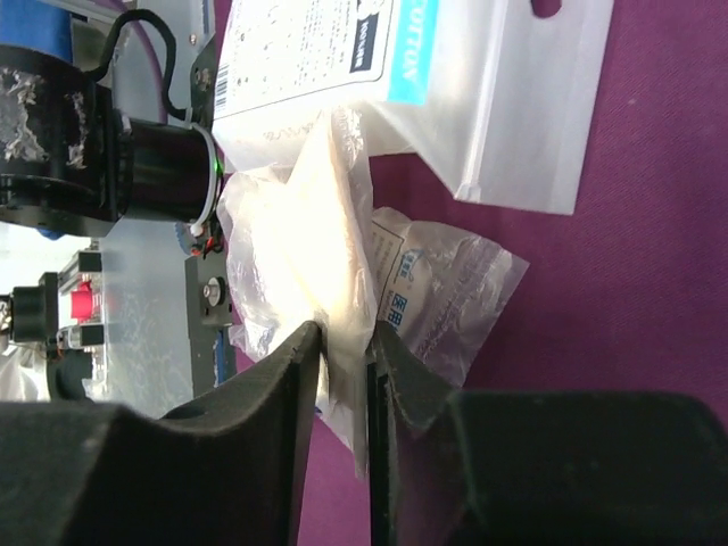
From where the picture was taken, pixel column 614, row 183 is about 11 centimetres away.
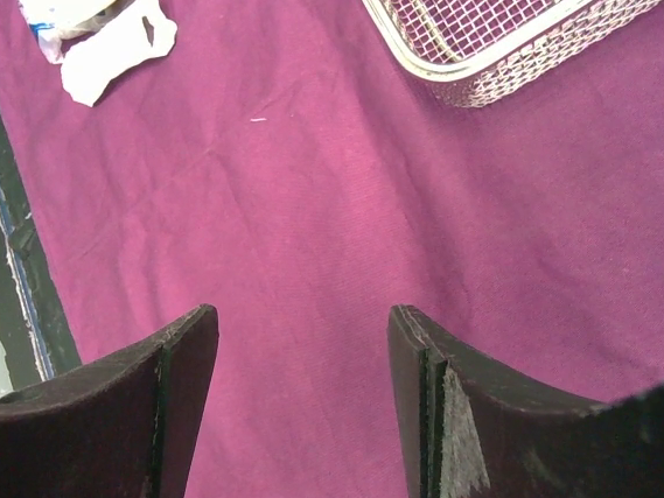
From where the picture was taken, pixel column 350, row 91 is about 27 centimetres away.
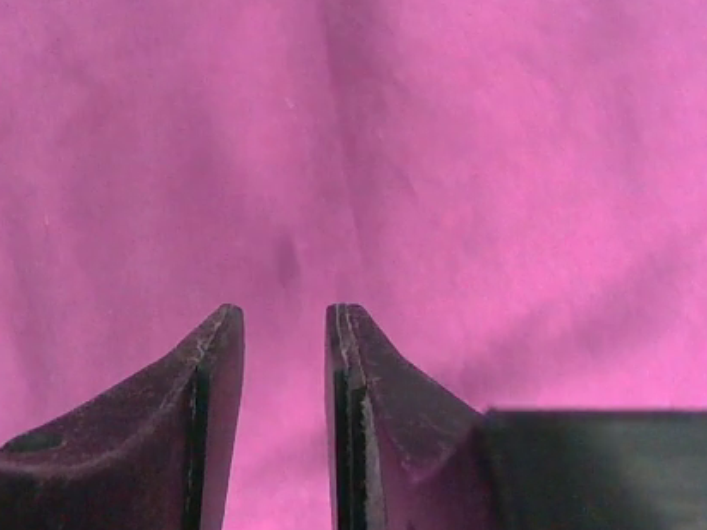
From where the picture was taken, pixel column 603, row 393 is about 19 centimetres away.
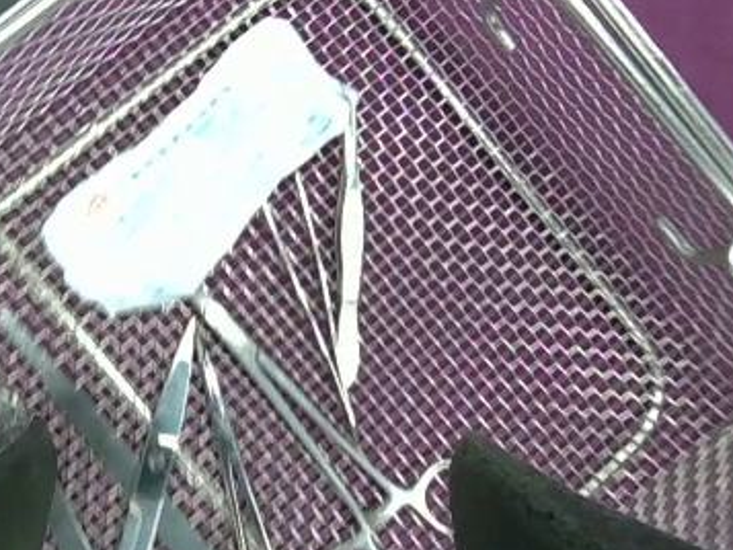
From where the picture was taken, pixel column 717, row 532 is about 25 centimetres away.
